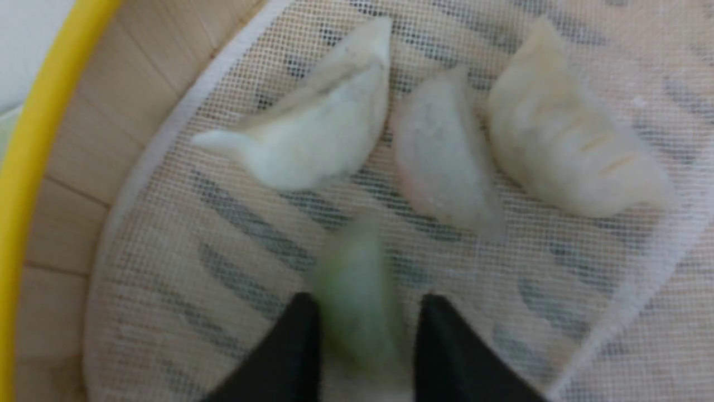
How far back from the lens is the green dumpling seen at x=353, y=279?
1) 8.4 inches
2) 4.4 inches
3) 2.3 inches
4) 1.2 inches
2) 4.4 inches
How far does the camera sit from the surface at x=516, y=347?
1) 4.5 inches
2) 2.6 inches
1) 4.5 inches
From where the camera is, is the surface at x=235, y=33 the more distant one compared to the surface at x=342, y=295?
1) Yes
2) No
1) Yes
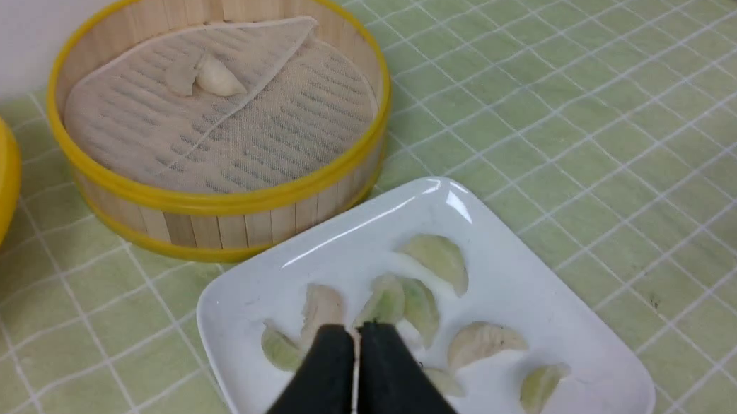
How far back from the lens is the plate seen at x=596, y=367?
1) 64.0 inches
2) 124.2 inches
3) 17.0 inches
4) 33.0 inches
3) 17.0 inches
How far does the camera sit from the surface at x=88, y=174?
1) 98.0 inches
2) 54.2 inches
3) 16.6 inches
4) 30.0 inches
3) 16.6 inches
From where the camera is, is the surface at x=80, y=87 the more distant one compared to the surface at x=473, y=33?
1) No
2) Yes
1) No
